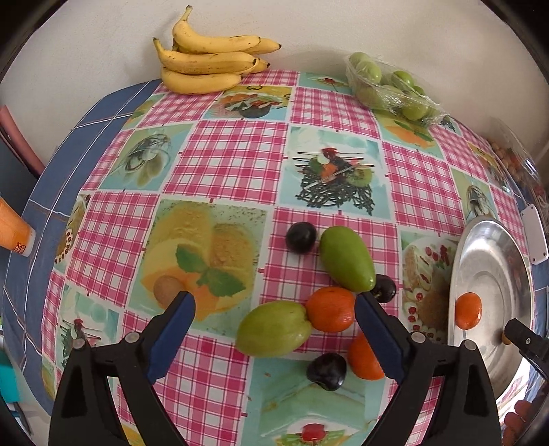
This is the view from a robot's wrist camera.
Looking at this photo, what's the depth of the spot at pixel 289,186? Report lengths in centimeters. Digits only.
20.3

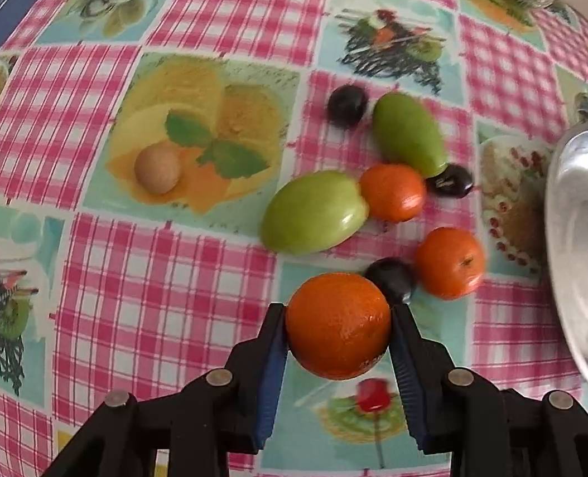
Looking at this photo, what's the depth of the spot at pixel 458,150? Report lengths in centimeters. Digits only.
20.9

